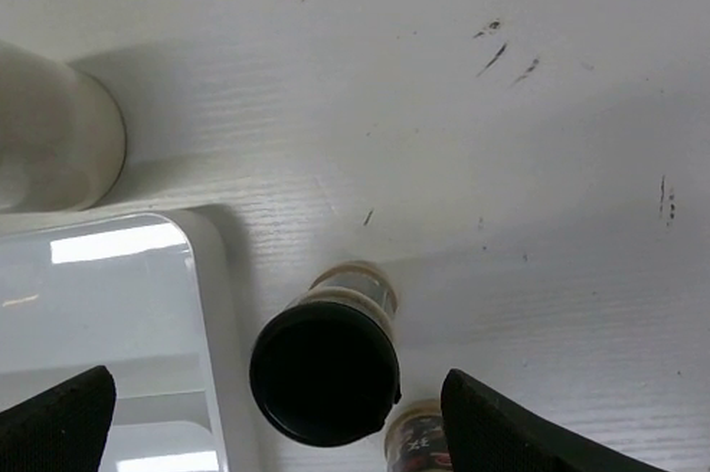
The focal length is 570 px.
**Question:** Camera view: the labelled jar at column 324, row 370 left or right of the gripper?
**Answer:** right

